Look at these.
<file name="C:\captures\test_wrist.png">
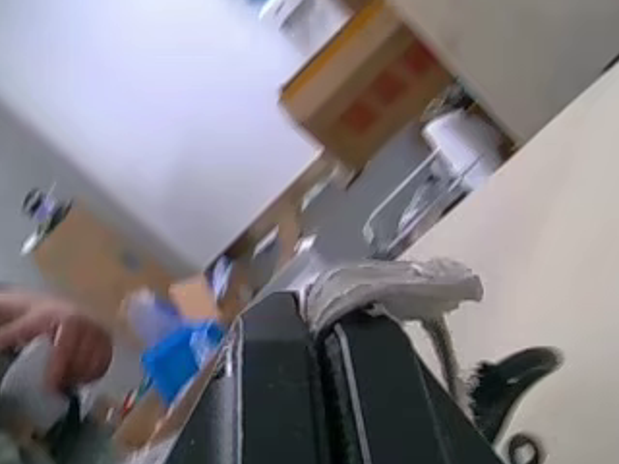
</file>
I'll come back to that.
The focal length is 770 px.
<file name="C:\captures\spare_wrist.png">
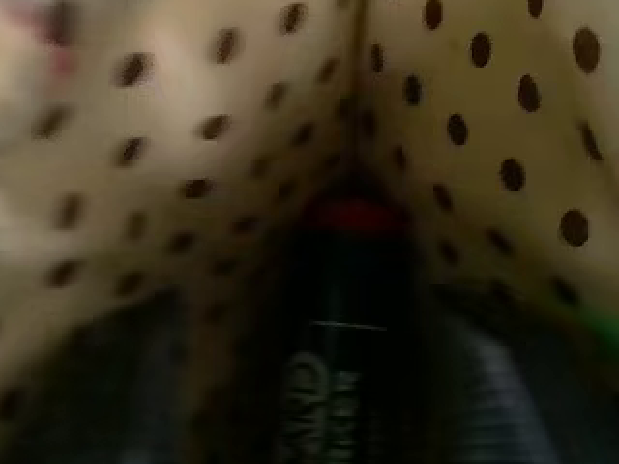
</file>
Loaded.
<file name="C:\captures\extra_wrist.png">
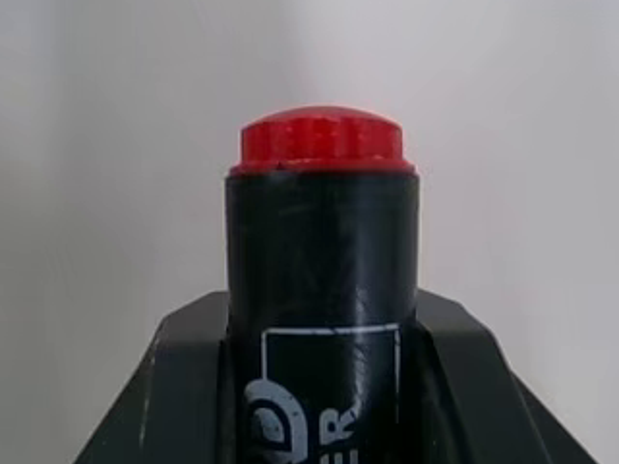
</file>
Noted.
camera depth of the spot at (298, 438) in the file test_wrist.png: 6.4 cm
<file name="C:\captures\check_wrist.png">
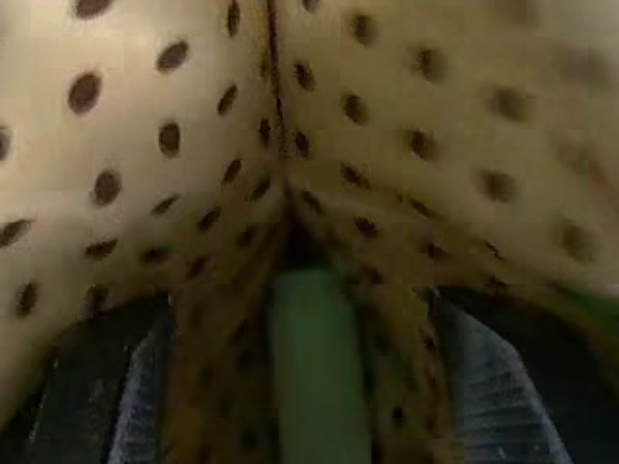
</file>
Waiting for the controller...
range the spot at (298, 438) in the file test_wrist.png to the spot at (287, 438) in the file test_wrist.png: 0.1 cm
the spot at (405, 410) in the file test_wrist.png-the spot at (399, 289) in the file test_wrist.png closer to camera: the spot at (405, 410) in the file test_wrist.png
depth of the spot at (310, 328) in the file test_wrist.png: 8.3 cm
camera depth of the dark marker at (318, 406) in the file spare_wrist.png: 10.8 cm
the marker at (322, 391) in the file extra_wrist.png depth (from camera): 7.0 cm
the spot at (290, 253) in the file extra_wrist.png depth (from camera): 7.1 cm
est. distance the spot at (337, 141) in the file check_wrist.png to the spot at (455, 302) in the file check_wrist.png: 2.9 cm
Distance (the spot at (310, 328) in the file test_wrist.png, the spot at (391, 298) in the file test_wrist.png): 1.3 cm
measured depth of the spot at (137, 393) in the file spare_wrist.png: 6.8 cm
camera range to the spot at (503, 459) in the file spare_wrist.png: 6.9 cm
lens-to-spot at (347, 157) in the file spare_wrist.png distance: 11.9 cm
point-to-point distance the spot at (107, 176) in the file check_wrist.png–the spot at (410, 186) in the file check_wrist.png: 3.9 cm
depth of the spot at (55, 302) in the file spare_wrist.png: 7.5 cm
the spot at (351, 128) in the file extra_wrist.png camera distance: 7.2 cm
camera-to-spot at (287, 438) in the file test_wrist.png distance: 6.4 cm
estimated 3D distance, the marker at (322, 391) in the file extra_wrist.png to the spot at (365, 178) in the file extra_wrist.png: 2.0 cm
